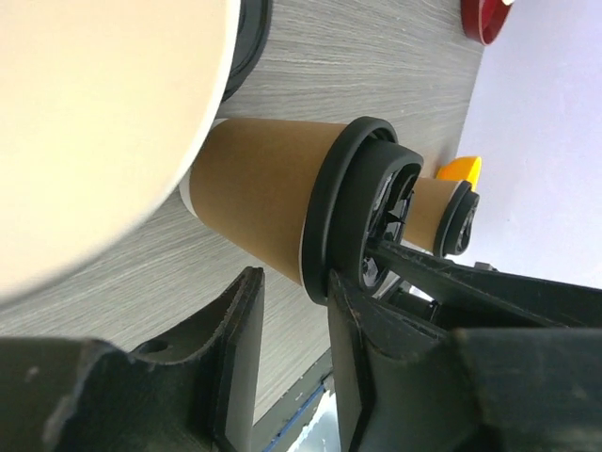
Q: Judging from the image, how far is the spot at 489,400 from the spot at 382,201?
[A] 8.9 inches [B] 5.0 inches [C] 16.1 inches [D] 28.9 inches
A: B
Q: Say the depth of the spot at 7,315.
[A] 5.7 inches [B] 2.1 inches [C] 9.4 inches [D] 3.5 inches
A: A
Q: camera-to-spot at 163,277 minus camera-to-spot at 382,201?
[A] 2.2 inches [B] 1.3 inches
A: A
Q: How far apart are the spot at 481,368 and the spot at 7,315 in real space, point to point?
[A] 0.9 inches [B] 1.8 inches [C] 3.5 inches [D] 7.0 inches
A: D
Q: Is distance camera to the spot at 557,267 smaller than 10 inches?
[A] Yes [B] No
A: B
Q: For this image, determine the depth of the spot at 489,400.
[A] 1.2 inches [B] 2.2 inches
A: A
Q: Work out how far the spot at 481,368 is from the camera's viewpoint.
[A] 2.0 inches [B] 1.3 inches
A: B
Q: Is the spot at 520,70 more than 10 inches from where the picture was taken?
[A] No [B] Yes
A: B
